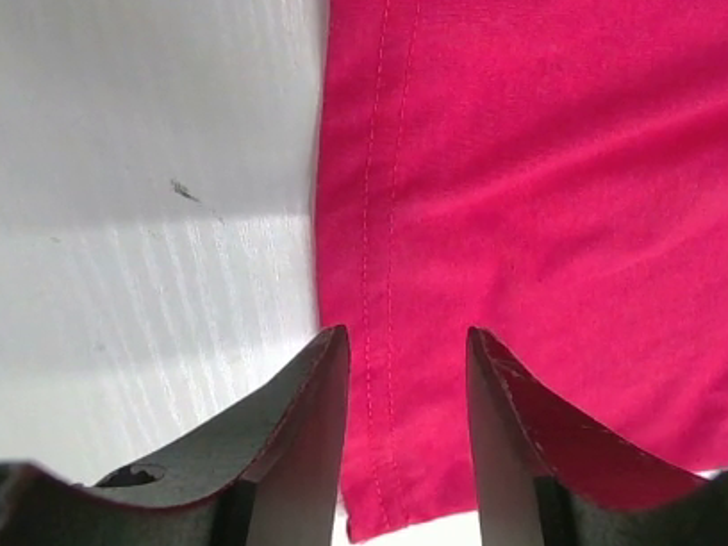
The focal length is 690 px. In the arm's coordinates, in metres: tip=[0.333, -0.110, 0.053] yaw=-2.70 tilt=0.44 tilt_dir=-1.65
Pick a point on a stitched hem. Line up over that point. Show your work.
Stitched hem: pixel (382, 181)
Going straight down, the gripper lands at: (362, 279)
Error right in the image ~ 0.006 m
Error up in the image ~ 0.027 m
Image right, in the arm's axes = (cos(yaw), sin(yaw)) = (cos(-2.70), sin(-2.70)) = (-0.904, -0.427)
Image up, in the arm's axes = (-sin(yaw), cos(yaw)) = (0.427, -0.904)
Move = error right * image right + error up * image up = 0.006 * (-0.904, -0.427) + 0.027 * (0.427, -0.904) = (0.006, -0.027) m
Goal = tip + move = (0.333, -0.110) + (0.006, -0.027) = (0.339, -0.137) m
Length of the move = sqrt(0.006**2 + (-0.027)**2) = 0.028 m
Lined up before moving (within 0.02 m)? 0.028 >= 0.02, so no
